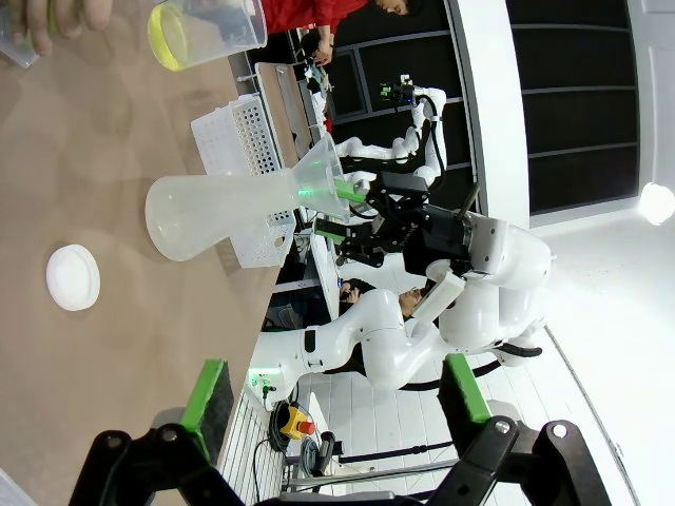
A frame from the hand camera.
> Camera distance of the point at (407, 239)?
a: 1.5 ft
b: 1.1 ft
a: 1.5 ft
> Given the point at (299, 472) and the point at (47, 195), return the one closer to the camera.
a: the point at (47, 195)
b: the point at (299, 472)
a: the point at (47, 195)
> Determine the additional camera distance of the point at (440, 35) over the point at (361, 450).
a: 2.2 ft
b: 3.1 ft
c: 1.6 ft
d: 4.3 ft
b: 3.1 ft
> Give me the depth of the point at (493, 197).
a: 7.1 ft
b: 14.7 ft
b: 14.7 ft
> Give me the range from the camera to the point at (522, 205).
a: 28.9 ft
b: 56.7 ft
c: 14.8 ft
c: 14.8 ft
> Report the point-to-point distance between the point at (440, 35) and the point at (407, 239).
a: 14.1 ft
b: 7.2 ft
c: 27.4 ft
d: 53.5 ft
a: 14.1 ft
